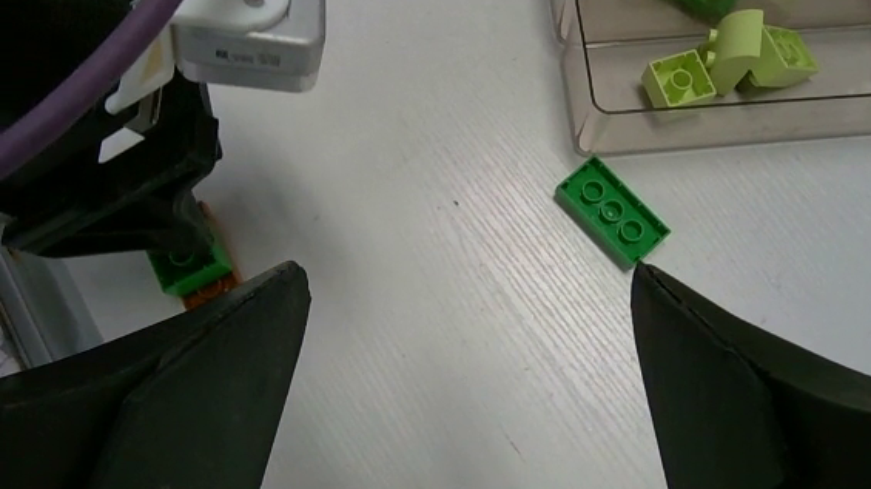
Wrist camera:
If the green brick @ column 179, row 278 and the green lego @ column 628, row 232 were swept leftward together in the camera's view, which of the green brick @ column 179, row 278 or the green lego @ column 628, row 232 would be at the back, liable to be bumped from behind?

The green lego.

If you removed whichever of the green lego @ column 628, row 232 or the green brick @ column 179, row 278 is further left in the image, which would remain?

The green lego.

